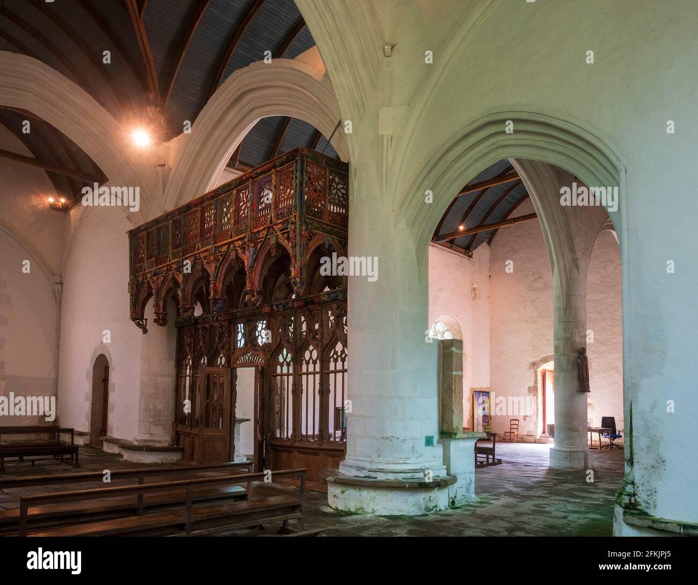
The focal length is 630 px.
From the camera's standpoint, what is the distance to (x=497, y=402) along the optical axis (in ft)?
62.7

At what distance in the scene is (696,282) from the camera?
4633mm

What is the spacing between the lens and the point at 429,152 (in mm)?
6805

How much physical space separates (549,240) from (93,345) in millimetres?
10159

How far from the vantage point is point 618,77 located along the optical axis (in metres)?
5.25

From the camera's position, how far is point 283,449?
8.79 meters

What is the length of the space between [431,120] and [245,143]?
23.4 ft

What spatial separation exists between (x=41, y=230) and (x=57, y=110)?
208 inches

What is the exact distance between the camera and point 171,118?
11.8 metres

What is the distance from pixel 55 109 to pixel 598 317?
14101mm

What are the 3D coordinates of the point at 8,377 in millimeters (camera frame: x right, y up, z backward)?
(-8259, -2073, -15367)

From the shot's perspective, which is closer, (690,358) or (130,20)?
(690,358)

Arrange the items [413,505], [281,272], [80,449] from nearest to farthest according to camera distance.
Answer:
[413,505], [281,272], [80,449]

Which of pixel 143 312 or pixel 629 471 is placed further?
pixel 143 312

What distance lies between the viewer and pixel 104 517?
16.2 ft

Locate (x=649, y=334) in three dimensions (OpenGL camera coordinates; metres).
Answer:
(2.28, -0.32, -4.80)

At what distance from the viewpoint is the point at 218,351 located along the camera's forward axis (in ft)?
34.7

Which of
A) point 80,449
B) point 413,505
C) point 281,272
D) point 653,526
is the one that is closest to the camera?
point 653,526

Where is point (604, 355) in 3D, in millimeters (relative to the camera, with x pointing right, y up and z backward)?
(6839, -1697, -16953)

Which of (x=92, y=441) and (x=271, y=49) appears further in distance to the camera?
(x=92, y=441)

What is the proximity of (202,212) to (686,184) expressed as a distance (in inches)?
257

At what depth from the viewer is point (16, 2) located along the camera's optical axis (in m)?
11.2

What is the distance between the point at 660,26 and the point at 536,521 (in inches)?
179
